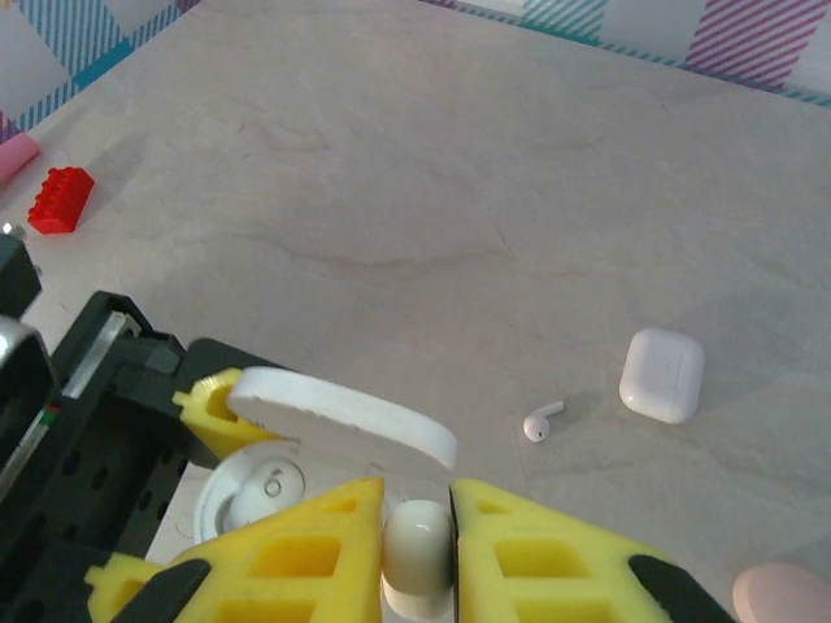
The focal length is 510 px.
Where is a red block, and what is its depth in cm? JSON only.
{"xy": [56, 210], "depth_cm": 45.1}
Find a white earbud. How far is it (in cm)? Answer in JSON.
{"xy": [535, 425], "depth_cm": 31.6}
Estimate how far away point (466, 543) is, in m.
0.068
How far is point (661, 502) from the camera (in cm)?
29.5
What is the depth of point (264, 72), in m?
0.550
